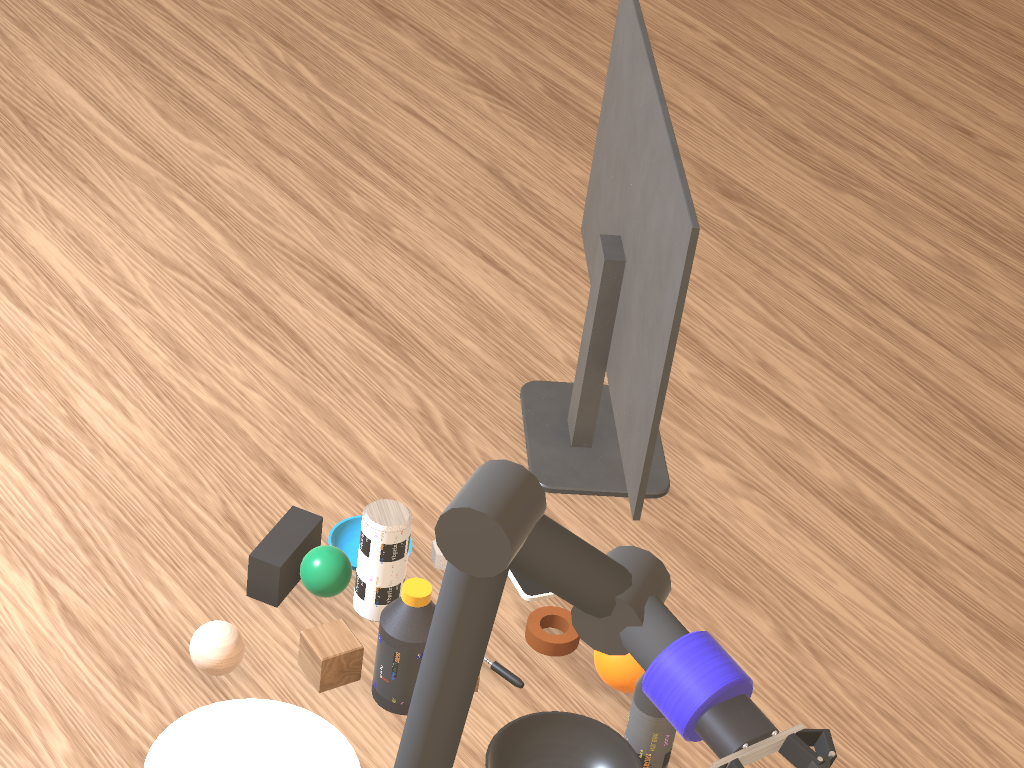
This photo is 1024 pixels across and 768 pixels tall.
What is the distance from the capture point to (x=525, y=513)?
1547mm

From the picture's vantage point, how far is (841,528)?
246.6cm

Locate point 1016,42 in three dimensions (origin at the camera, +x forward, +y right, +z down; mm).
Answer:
(3678, 898, -608)

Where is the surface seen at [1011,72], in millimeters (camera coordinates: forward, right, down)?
(3572, 864, -539)

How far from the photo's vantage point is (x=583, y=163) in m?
3.12

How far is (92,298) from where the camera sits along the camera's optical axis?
8.740 feet

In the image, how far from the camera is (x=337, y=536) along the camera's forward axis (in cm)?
231.6

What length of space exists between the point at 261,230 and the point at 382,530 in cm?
81.4

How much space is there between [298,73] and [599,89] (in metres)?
0.48

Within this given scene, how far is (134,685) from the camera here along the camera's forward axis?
82.96 inches

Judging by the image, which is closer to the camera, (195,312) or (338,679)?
(338,679)

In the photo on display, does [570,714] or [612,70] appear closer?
[570,714]

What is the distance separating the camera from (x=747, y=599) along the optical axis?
2.34m

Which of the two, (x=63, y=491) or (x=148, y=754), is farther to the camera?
(x=63, y=491)

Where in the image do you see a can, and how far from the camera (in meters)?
(381, 556), 2.172 meters

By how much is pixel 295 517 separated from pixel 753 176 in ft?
3.83

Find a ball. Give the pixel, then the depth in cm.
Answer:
(325, 571), 221.6 cm

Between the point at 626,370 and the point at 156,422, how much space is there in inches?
22.63

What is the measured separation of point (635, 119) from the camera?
7.770 ft
